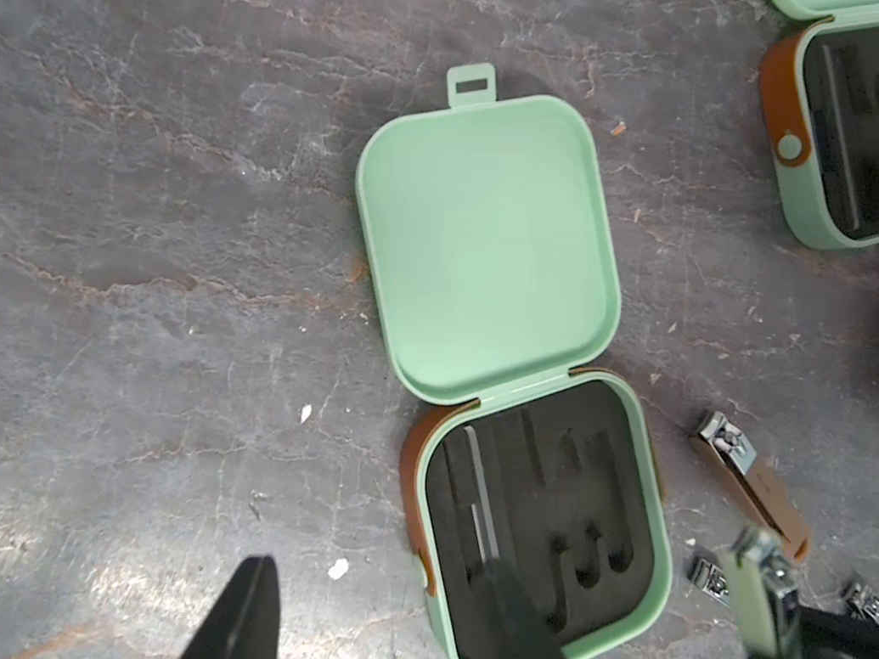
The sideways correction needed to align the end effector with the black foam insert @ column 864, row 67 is 26.0 centimeters to the right.
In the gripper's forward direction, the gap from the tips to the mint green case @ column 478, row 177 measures 16.0 centimeters.
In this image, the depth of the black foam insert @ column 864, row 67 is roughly 29.8 centimeters.
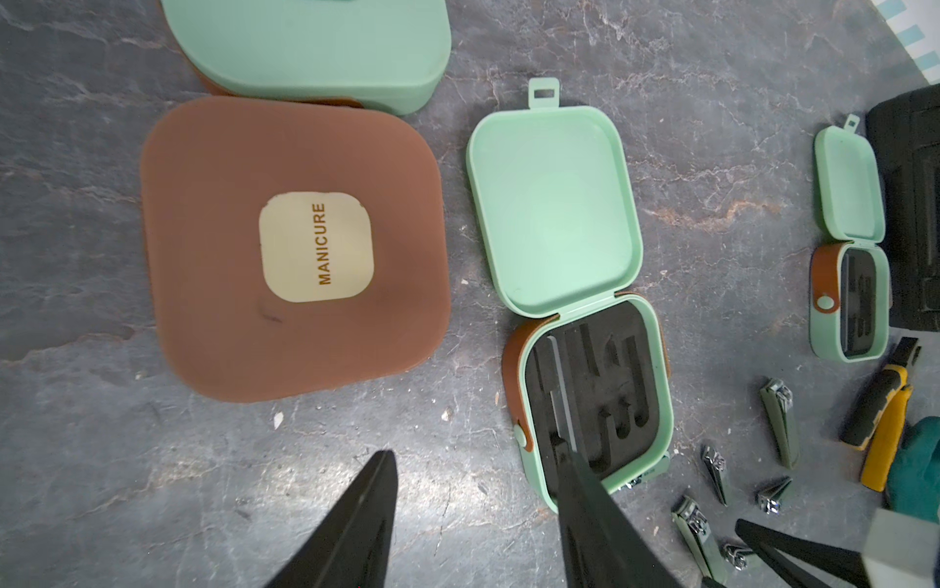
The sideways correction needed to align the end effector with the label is 6.2 centimeters to the left.
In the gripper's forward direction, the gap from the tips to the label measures 6.2 centimeters.
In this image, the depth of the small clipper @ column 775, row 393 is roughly 28.1 centimeters.
